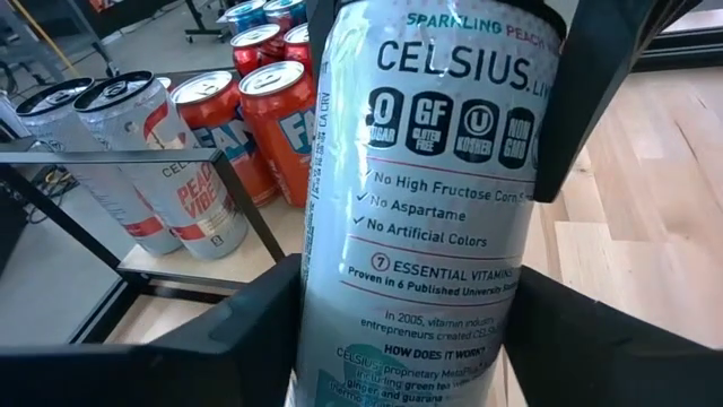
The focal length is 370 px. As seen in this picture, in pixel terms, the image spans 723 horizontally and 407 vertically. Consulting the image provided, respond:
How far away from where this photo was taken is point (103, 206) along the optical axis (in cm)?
30.8

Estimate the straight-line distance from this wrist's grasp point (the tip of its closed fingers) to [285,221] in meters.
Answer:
0.253

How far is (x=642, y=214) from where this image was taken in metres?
0.326

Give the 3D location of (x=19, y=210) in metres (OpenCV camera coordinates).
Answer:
(-1.998, 0.023, 2.099)

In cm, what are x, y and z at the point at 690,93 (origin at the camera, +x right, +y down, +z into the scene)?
(39.0, -13.6, 43.4)

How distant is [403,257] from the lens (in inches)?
2.80

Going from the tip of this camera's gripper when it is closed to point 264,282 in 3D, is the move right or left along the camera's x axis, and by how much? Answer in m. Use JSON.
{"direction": "left", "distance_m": 0.033}

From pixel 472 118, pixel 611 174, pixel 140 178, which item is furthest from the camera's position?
pixel 611 174

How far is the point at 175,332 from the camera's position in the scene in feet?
0.203

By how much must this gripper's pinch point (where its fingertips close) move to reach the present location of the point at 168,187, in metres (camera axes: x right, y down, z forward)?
(-0.155, -0.034, 0.161)

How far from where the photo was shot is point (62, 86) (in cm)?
28.0

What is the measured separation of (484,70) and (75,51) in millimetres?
4782

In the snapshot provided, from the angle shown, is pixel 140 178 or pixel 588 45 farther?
pixel 140 178

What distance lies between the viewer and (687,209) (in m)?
0.319

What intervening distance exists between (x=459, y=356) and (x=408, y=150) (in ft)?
0.143

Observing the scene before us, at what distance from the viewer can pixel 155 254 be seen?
0.345 metres

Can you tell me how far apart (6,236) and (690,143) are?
2.749 m

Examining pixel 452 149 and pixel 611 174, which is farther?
pixel 611 174

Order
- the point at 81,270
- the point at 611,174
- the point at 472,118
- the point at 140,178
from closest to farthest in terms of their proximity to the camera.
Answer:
the point at 472,118 < the point at 140,178 < the point at 611,174 < the point at 81,270

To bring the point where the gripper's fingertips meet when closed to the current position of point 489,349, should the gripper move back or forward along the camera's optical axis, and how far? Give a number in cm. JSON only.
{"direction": "back", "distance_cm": 2.9}

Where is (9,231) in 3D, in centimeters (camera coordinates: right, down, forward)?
(-193.7, 13.3, 197.8)

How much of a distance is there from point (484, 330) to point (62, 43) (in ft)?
16.196

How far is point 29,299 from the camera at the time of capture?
164.5 cm

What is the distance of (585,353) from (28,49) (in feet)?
15.299

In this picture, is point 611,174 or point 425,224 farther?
point 611,174

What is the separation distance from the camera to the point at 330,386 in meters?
0.079

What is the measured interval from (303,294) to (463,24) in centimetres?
6.5
